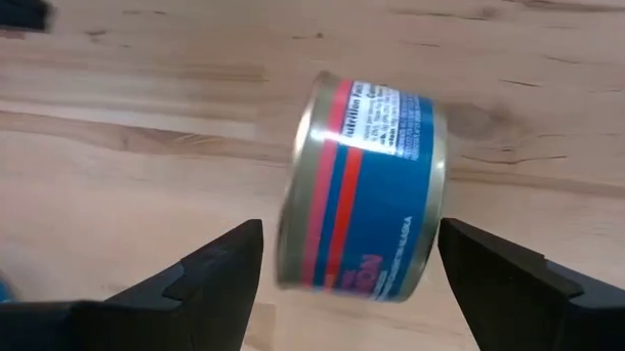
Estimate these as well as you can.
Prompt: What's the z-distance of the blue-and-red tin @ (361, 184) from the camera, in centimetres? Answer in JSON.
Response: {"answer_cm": 9.1}

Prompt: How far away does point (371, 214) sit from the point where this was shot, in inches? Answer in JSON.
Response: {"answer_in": 3.6}

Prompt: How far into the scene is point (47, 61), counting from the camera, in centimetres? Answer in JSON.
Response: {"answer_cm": 20.4}

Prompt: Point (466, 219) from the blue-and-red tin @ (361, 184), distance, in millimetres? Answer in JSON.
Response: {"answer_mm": 100}

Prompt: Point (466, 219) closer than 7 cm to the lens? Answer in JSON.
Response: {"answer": false}

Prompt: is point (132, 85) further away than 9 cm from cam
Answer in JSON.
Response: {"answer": true}

